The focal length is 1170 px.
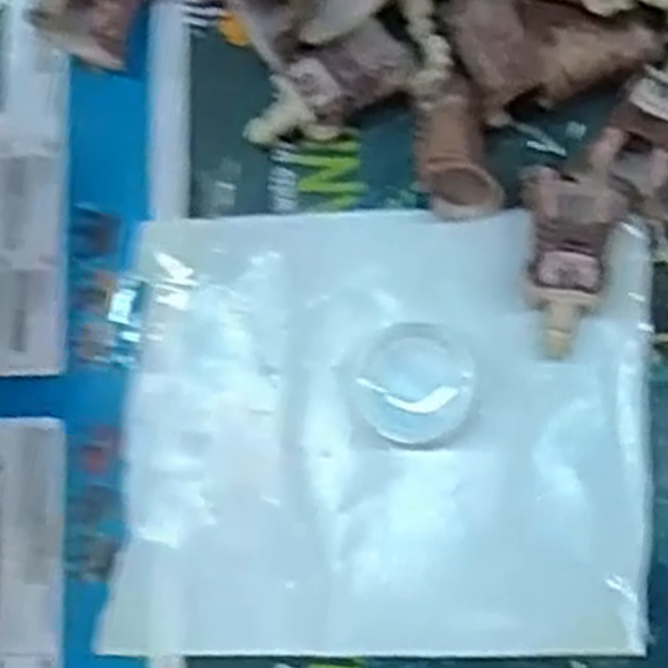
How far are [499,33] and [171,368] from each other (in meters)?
0.13

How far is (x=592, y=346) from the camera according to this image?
314 mm

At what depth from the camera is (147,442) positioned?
0.33 metres

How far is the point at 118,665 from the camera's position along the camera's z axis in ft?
1.07

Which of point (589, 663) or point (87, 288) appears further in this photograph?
point (87, 288)

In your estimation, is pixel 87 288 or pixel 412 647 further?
pixel 87 288

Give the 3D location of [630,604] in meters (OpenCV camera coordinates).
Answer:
(0.079, 0.072, 0.304)

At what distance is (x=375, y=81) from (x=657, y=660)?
0.17 m

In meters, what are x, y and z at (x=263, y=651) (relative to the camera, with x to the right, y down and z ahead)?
(-0.019, 0.086, 0.318)

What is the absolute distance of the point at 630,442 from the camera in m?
0.31

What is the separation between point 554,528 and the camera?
12.24 inches

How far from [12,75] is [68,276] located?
0.06 meters

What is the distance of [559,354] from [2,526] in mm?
163

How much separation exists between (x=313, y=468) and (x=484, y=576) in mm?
55

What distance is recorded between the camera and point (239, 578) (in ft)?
1.05

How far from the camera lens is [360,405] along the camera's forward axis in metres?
0.32

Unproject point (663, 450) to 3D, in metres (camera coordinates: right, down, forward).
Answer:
(0.089, 0.032, 0.311)

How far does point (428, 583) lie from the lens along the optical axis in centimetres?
31.2

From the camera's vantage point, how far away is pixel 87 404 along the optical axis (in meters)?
0.34
